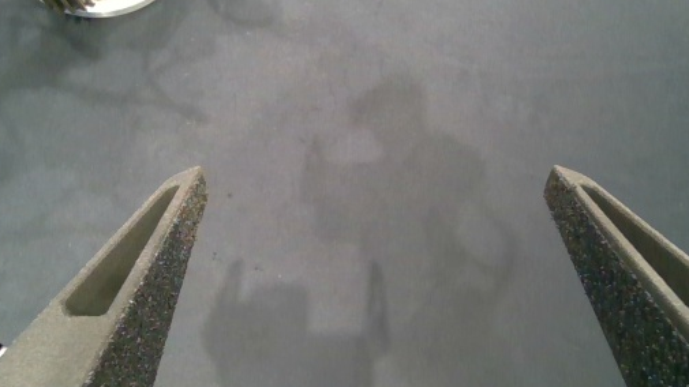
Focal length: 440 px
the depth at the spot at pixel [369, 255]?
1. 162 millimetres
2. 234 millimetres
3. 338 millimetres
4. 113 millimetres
3.
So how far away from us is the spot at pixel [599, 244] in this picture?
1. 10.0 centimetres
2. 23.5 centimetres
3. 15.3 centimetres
1.
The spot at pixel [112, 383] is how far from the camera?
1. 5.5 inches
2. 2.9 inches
2.
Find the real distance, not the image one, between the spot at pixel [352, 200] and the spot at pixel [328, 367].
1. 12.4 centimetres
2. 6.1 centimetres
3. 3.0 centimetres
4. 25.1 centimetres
1.
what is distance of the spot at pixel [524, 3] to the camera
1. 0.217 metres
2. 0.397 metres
2.
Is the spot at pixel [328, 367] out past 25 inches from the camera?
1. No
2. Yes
1.
